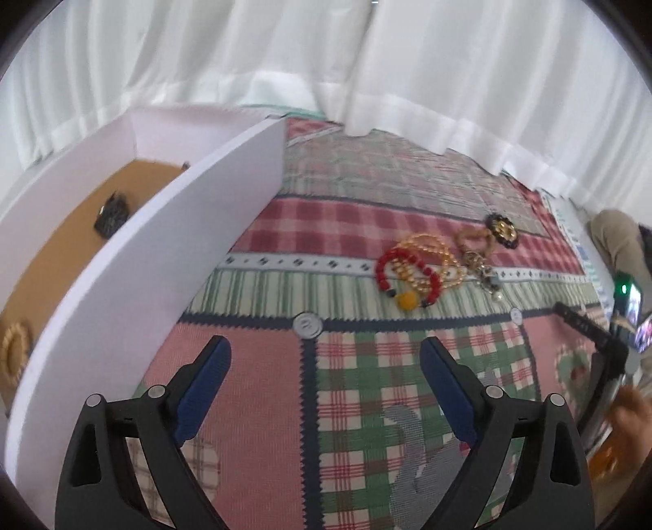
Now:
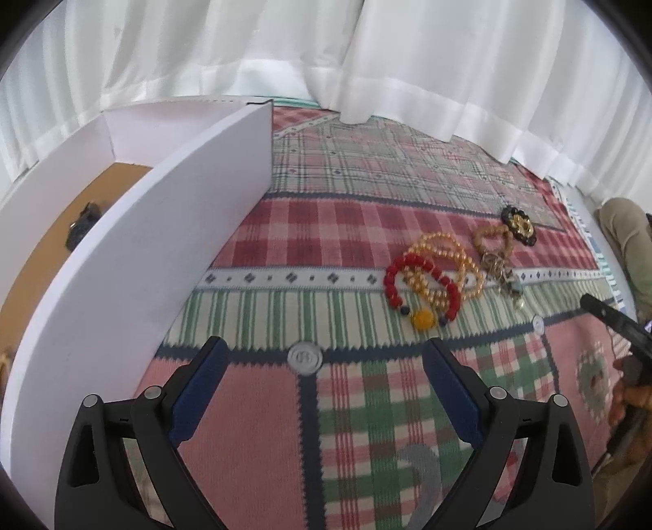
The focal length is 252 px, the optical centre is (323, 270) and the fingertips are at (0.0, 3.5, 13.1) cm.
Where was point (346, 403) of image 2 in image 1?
[340, 364]
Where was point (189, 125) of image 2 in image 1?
[212, 132]
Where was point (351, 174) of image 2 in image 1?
[352, 181]
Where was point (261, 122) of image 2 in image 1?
[278, 134]
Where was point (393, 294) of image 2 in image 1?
[382, 279]
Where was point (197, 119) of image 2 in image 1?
[220, 128]
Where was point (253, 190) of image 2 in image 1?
[267, 191]
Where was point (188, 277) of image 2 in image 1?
[209, 260]
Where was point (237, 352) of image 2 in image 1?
[251, 319]
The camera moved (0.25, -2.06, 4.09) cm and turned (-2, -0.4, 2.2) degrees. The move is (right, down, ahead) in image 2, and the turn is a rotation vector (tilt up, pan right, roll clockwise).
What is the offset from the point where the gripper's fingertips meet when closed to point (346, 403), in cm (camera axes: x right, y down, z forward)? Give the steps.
Same point in image 1: (340, 364)
Lens distortion: too large to triangulate
Depth by eye ≈ 14.7 cm
Right of the camera ≈ 1.5 cm
Down from the camera ≈ 8.6 cm
From the fingertips = (right, down, depth) - fingertips = (1.5, 8.6, 14.7) - (0.0, 3.5, 13.1) = (1.5, 5.1, 1.6) cm
Would closing now pinch that exact spot? no
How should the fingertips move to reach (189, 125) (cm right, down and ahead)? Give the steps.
Same point in image 1: (212, 132)
Lens distortion: too large to triangulate
Depth by eye ≈ 20.4 cm
Right of the camera ≈ -14.0 cm
Down from the camera ≈ -15.1 cm
From the fingertips = (right, down, depth) - fingertips = (-14.0, -15.1, 20.4) - (0.0, 3.5, 13.1) = (-14.0, -18.6, 7.3) cm
Would closing now pinch that exact spot? no
